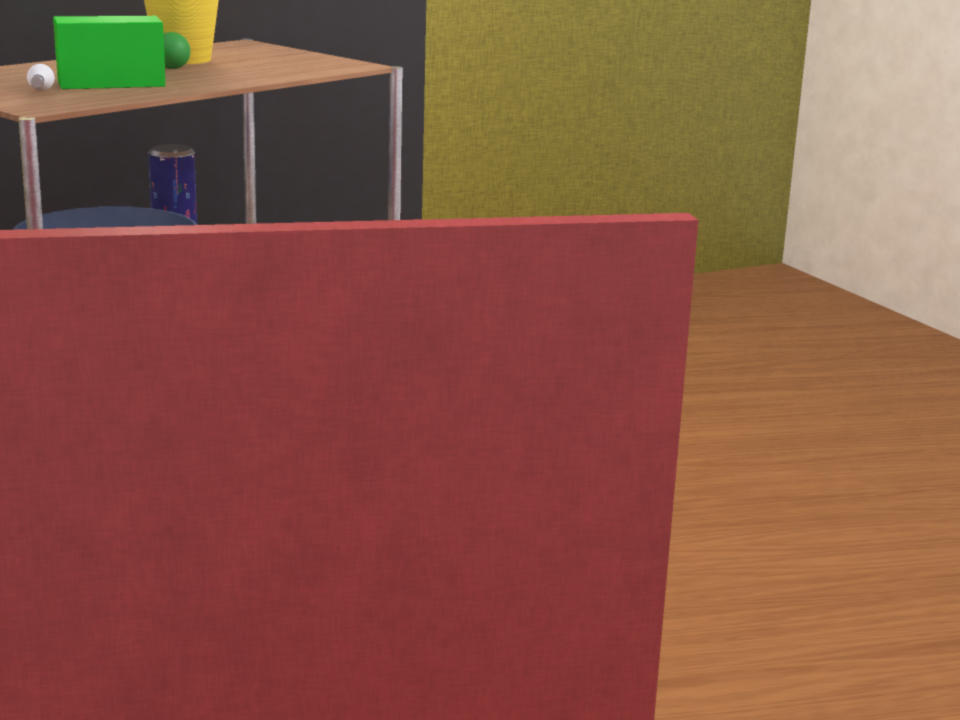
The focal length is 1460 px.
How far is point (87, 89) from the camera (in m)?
1.47
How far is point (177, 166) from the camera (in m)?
1.68
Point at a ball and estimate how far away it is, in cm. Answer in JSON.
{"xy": [175, 50], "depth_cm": 157.2}
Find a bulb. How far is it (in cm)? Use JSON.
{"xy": [40, 77], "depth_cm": 142.3}
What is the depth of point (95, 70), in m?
1.47
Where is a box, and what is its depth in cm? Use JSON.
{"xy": [109, 52], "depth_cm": 146.4}
